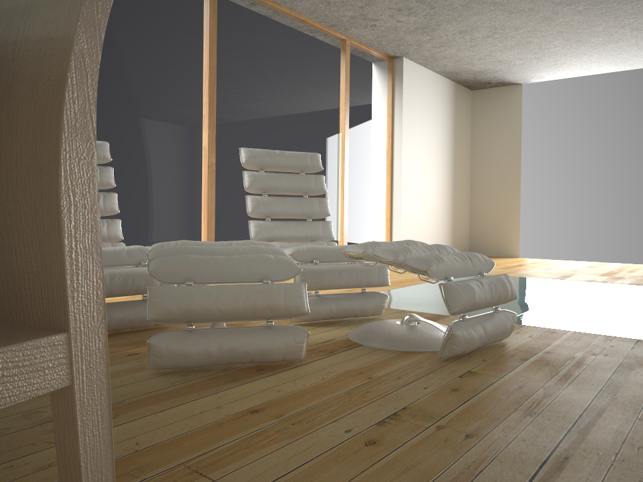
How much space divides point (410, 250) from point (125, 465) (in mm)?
1468

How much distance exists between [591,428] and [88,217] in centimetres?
142

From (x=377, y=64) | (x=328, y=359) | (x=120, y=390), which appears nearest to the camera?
(x=120, y=390)

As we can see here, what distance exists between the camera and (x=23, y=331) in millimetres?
508

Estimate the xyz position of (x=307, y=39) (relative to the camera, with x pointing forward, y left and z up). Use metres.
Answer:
(5.36, 0.14, 1.78)

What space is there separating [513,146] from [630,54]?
192 centimetres

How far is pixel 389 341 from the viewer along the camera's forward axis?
2336 millimetres

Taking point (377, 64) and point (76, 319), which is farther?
point (377, 64)

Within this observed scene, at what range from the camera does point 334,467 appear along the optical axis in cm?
121

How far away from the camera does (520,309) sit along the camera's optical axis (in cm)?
338

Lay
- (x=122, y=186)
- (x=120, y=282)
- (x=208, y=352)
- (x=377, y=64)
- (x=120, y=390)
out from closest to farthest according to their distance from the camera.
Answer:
(x=120, y=390), (x=208, y=352), (x=120, y=282), (x=122, y=186), (x=377, y=64)

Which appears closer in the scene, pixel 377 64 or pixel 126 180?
pixel 126 180

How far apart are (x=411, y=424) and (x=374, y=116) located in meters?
5.23

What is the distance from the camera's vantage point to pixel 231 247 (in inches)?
88.7

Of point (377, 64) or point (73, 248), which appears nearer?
point (73, 248)

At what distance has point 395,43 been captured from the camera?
608 centimetres

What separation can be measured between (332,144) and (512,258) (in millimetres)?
3522

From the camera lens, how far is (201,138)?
4.33 metres

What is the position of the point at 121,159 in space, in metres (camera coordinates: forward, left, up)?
(3.78, 1.36, 0.44)

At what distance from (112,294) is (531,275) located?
4.23 metres

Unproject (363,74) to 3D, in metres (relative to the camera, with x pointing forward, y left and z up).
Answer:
(6.17, -0.46, 1.66)

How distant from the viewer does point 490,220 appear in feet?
26.6

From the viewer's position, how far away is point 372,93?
249 inches
